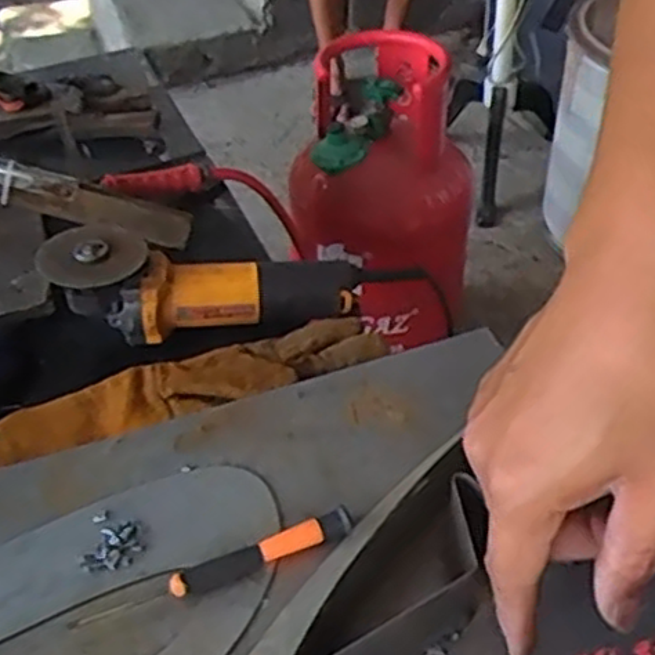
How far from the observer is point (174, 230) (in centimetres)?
89.8

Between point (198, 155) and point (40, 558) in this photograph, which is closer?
point (40, 558)

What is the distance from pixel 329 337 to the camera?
785mm

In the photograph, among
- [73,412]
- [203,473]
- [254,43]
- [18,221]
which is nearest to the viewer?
[203,473]

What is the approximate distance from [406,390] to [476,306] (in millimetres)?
1225

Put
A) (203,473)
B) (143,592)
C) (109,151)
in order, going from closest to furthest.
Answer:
1. (143,592)
2. (203,473)
3. (109,151)

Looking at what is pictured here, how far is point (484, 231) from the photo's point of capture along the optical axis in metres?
1.85

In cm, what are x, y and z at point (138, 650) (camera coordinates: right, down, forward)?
(-9.0, 15.4, 41.4)

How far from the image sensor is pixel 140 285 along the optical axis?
0.76m

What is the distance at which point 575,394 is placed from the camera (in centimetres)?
30.9

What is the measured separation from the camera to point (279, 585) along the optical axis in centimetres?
43.6

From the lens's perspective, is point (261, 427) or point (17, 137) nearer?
point (261, 427)

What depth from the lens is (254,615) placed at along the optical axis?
42.5cm

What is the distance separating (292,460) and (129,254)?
34.7 cm

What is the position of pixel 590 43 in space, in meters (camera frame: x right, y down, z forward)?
(0.470, -0.507, 1.546)

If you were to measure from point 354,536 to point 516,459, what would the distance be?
0.16m

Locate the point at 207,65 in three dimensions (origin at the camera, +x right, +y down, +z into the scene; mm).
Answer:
(-334, -732, 2410)

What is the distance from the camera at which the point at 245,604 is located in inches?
16.94

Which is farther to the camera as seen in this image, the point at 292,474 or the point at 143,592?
the point at 292,474

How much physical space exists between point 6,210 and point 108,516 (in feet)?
1.70

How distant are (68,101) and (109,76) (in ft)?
0.32

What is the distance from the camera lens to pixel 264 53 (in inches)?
97.16

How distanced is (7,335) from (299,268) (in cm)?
27.8
